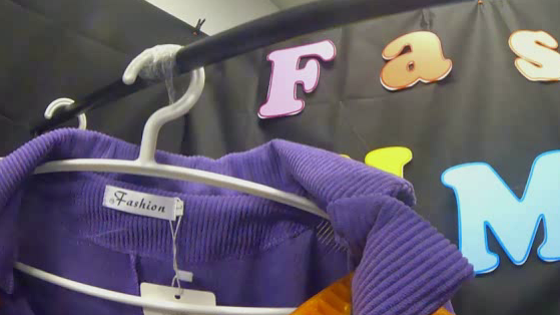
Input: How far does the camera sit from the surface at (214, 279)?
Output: Maybe 19.5 centimeters.
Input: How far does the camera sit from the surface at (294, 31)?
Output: Maybe 14.9 centimeters.
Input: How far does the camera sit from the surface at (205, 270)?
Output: Maybe 19.5 centimeters.
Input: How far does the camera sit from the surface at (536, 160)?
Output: Maybe 57.8 centimeters.
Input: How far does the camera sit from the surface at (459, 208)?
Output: Maybe 64.3 centimeters.
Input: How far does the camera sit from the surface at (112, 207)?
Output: Maybe 18.9 centimeters.
